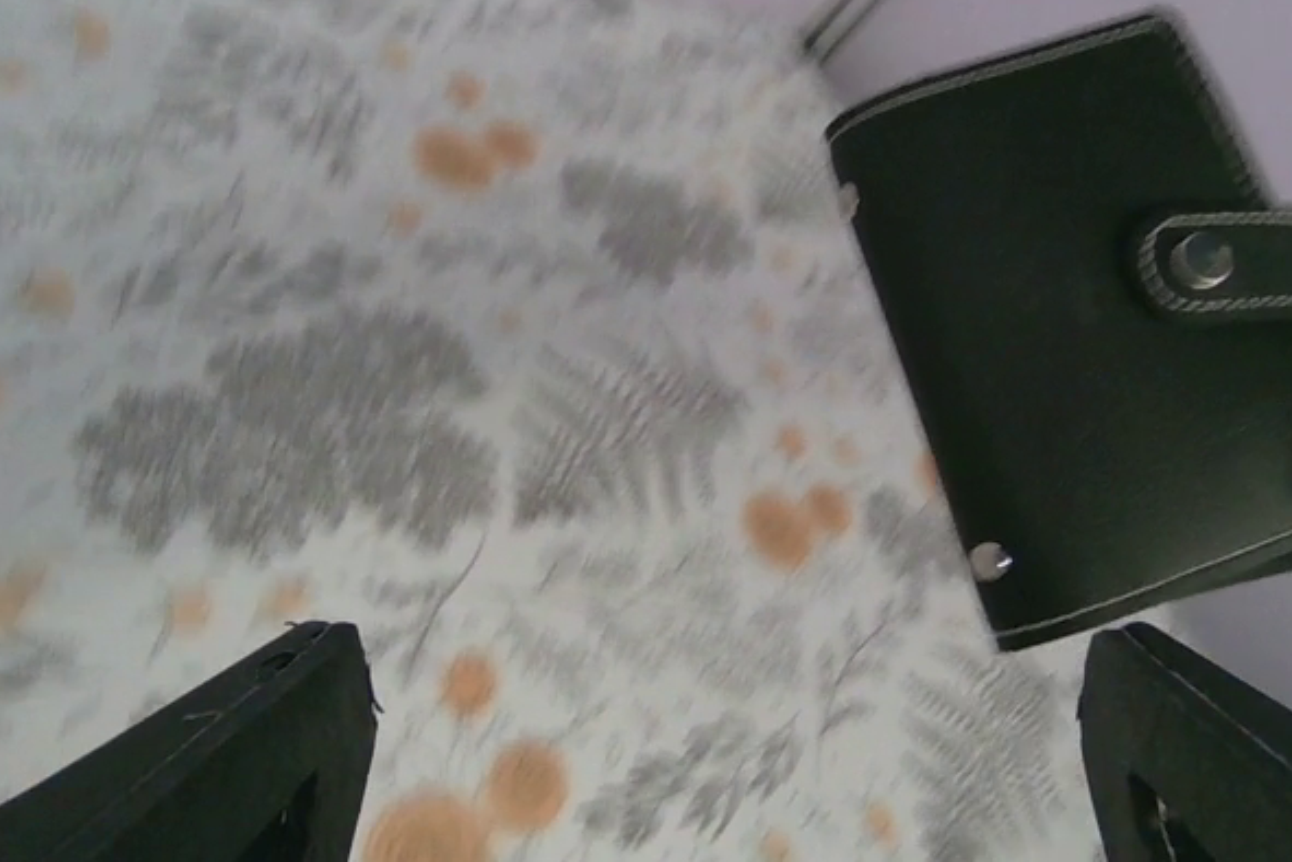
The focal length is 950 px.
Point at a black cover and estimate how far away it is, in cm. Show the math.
Pixel: (1129, 392)
Edge pixels: (1025, 52), (1209, 587)
Size in the image = √((1209 - 1025)² + (587 - 52)²) = 566 px
Physical size ≈ 10.4 cm
Depth = focal length · physical size / size in the image = 950 · 10.4 / 566 = 17.5 cm
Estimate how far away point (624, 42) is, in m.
0.618
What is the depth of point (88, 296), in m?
0.322
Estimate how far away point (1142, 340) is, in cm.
17.2
